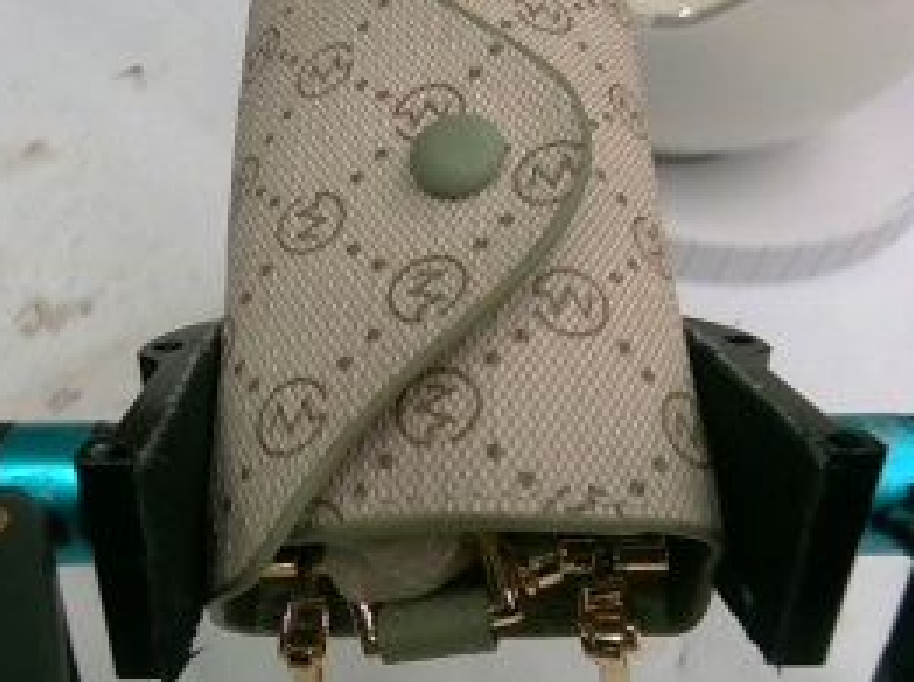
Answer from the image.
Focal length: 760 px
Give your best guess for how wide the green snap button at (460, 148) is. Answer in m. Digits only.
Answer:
0.011
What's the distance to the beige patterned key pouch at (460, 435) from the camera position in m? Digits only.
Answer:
0.085
